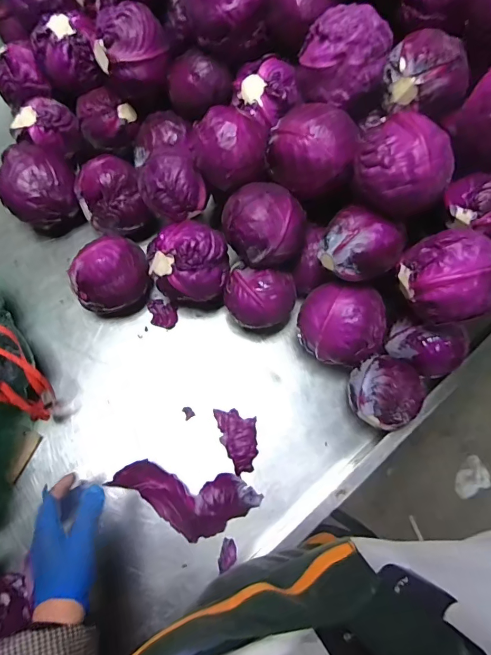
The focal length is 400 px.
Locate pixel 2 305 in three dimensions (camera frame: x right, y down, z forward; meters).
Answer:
(-0.357, -0.033, 0.581)

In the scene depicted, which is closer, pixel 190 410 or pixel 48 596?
pixel 48 596

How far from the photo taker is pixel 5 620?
507 mm

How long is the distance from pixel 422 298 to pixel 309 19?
1.262 ft

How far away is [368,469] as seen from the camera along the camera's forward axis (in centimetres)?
54.5

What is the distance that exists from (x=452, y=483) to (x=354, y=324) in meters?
1.060

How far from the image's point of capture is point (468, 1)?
1.557 ft

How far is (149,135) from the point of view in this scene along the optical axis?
0.593 meters

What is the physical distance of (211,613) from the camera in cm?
27.2

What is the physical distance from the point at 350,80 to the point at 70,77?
16.56 inches

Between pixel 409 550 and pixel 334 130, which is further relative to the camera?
pixel 334 130

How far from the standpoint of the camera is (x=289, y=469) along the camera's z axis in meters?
0.575

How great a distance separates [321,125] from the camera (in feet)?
1.573

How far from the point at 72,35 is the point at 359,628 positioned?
765mm

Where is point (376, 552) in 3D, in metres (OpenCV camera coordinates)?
(0.092, 0.159, 0.279)

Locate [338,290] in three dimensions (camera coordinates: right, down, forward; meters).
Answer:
(0.124, -0.049, 0.526)

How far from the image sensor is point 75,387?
0.609m

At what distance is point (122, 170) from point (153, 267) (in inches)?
5.99

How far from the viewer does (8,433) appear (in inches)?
22.36

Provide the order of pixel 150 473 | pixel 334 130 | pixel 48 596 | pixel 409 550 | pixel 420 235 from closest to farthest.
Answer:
1. pixel 409 550
2. pixel 48 596
3. pixel 334 130
4. pixel 150 473
5. pixel 420 235

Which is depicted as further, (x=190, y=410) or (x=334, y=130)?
(x=190, y=410)

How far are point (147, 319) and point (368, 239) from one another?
356mm

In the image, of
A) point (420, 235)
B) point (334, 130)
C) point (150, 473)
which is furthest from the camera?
point (420, 235)
